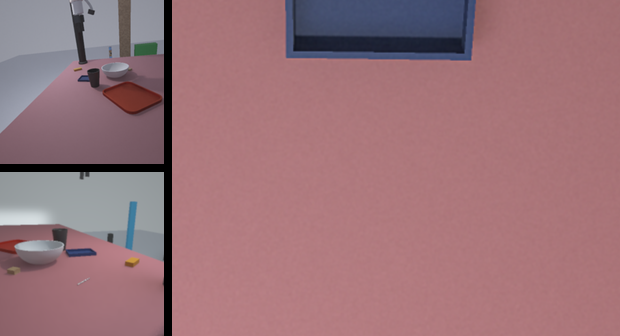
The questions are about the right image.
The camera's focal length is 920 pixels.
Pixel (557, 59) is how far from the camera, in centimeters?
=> It's roughly 41.6 cm from the lens.
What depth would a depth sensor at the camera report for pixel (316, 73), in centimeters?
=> Approximately 41.2 cm.
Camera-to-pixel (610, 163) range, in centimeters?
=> It's 43.9 cm away.
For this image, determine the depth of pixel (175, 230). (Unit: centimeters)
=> Close to 44.2 cm.
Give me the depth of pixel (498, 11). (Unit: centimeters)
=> 40.5 cm.
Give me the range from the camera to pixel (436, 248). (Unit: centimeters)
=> I'd estimate 45.4 cm.
